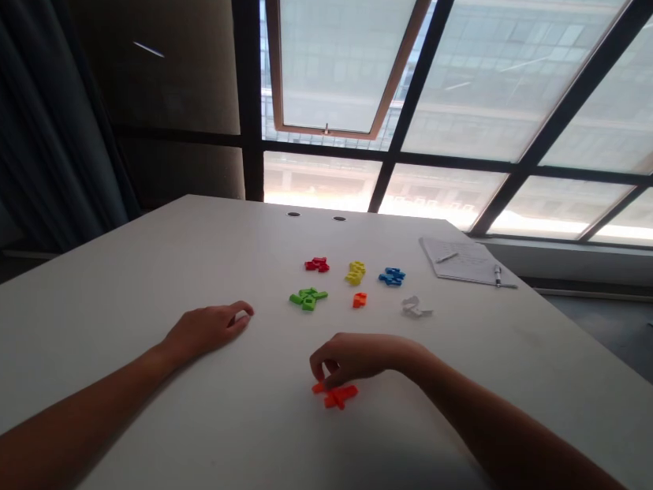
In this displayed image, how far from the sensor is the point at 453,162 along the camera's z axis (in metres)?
1.63

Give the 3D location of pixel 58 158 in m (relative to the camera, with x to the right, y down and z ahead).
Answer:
(-1.387, -0.595, 1.242)

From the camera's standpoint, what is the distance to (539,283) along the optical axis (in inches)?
73.35

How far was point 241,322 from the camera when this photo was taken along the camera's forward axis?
1.391 ft

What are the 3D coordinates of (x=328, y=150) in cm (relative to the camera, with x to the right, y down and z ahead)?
(0.4, -76.2, 157.4)

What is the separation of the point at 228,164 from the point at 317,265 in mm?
1303

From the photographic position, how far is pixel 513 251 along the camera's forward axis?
1.63m

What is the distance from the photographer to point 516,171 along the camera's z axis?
1689mm

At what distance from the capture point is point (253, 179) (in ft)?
5.25

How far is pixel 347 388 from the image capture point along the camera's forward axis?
1.103ft

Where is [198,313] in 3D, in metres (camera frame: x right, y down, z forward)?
(-0.216, 0.153, 0.393)

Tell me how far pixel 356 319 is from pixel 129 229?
692mm

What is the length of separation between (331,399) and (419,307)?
0.31 metres

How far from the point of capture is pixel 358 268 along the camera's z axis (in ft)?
2.18

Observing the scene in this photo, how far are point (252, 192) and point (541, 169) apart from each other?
178.8 centimetres

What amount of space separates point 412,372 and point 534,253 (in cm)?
183.9

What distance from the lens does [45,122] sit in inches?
44.33
